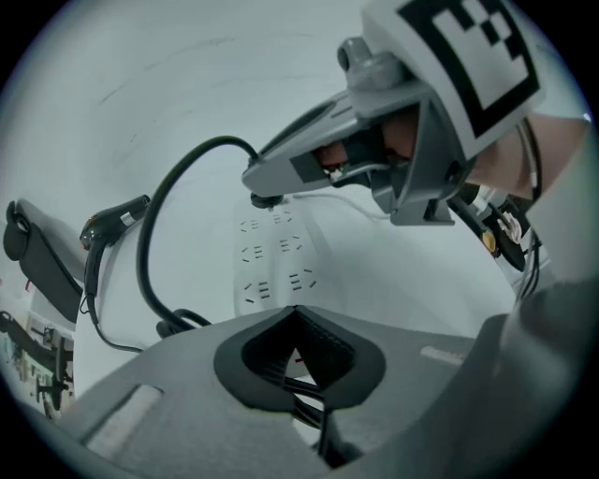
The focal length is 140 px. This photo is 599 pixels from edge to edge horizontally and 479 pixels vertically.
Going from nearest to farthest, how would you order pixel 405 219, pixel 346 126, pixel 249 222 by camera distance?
pixel 346 126 → pixel 405 219 → pixel 249 222

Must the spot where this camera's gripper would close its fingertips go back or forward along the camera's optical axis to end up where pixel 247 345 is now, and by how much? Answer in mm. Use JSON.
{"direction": "back", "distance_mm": 65}

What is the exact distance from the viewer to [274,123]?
0.961 feet

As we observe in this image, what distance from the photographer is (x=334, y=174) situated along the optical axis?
95mm

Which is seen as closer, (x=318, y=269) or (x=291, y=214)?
(x=318, y=269)

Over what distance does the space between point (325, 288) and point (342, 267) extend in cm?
4.8

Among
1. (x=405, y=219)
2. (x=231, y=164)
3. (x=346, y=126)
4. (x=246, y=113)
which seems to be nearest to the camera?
(x=346, y=126)

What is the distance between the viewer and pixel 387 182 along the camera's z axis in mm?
107

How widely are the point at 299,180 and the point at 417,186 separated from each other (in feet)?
0.255

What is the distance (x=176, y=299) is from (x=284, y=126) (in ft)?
1.374

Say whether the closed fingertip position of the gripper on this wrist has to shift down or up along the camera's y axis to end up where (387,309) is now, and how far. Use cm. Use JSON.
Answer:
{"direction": "down", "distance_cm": 2.4}

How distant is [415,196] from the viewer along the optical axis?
0.070 metres

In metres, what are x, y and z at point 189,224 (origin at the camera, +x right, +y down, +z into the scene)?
(-0.194, -0.025, 0.215)

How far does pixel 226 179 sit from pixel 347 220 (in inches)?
11.39

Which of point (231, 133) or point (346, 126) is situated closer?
point (346, 126)

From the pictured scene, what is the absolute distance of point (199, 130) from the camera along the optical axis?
23.9cm

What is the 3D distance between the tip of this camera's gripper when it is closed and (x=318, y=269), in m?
0.036

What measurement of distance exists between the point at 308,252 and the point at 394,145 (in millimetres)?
118

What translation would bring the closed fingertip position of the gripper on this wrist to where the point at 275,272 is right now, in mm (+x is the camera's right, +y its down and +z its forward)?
(-30, -20, 23)

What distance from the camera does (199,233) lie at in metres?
0.200

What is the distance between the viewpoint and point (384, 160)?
0.258 ft

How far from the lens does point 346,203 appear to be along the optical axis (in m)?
0.235

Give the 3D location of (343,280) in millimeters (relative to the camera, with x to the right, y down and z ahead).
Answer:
(50, 48, 152)

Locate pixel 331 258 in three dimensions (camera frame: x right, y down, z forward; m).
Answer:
(0.041, 0.025, 0.170)

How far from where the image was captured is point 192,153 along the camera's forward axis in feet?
0.233

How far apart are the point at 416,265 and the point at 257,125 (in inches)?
16.73
